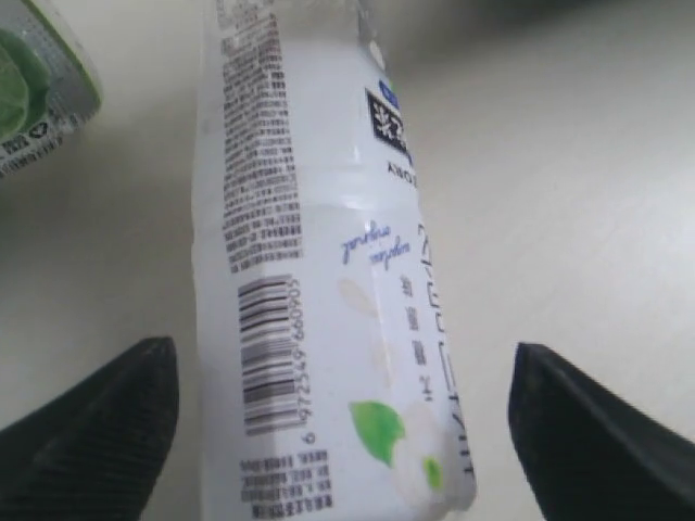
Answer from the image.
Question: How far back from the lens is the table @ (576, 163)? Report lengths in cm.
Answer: 20.3 cm.

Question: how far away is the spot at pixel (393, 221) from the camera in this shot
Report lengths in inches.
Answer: 5.0 in.

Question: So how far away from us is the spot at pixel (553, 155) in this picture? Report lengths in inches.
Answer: 8.0 in.

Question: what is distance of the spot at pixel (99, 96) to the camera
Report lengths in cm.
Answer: 17.9 cm.

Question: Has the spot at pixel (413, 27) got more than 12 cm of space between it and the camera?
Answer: Yes.

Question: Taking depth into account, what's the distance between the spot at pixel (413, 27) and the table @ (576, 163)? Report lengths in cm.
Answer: 8.9 cm.

